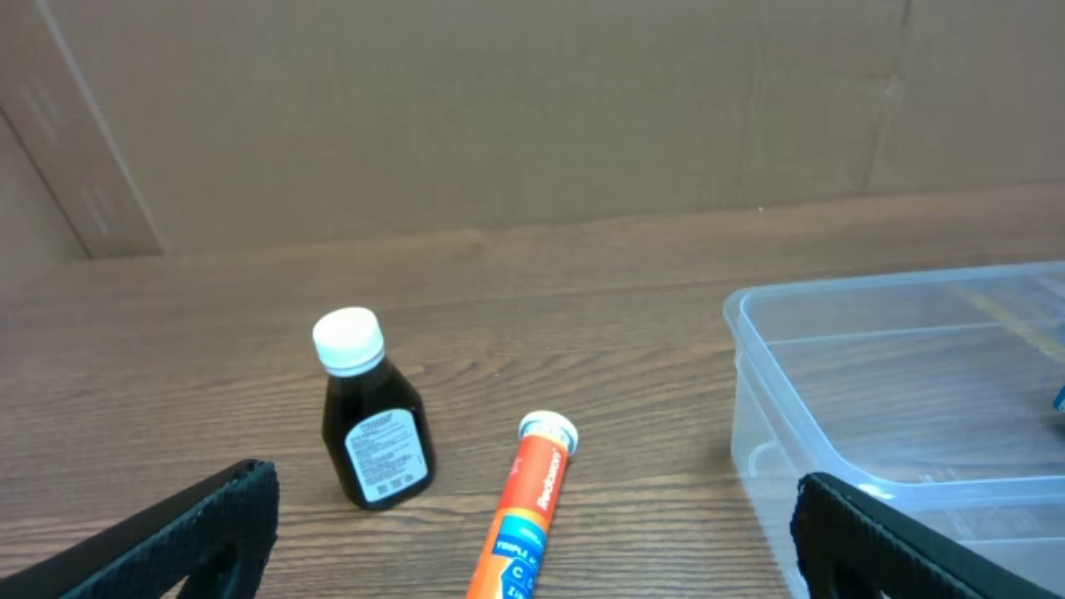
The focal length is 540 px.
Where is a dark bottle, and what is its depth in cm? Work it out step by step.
Pixel: (375, 425)
Edge pixels: (324, 419), (419, 395)
Size in the image = √((419 - 324)² + (419 - 395)²) = 98 px
Actual size ≈ 4.7 cm
Distance from the camera = focal length × actual size / size in the image = 540 × 4.7 / 98 = 25.9 cm
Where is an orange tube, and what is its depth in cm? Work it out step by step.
Pixel: (516, 543)
Edge pixels: (499, 501), (551, 518)
Size in the image = √((551 - 499)² + (518 - 501)²) = 55 px
Actual size ≈ 2.6 cm
Distance from the camera = focal length × actual size / size in the image = 540 × 2.6 / 55 = 25.5 cm
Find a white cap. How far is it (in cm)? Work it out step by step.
Pixel: (350, 340)
Edge pixels: (338, 309), (359, 372)
Size in the image = √((359 - 338)² + (372 - 309)²) = 66 px
Actual size ≈ 3.3 cm
Distance from the camera = focal length × actual size / size in the image = 540 × 3.3 / 66 = 27.0 cm
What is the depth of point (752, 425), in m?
0.257
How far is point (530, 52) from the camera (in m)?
0.520
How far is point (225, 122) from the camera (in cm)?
54.8
